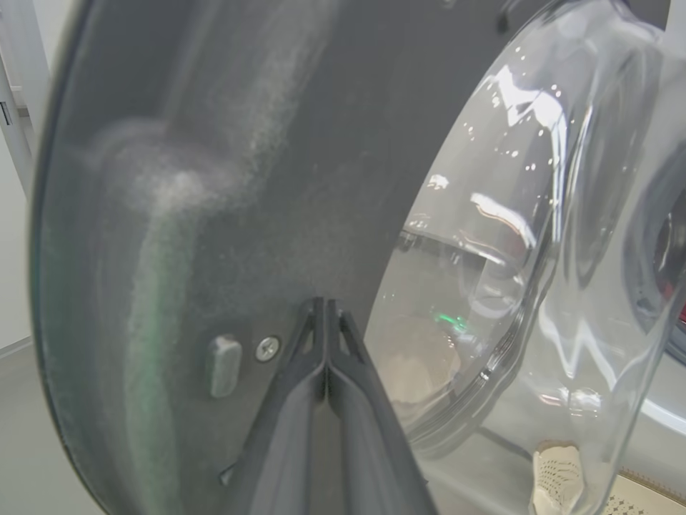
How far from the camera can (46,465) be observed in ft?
1.595

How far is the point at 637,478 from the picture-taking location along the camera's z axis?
41.9 cm

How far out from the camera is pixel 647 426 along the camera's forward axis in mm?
413

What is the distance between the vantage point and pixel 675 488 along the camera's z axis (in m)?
0.401

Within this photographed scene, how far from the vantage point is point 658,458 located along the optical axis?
418mm

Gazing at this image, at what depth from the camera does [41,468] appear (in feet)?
1.572
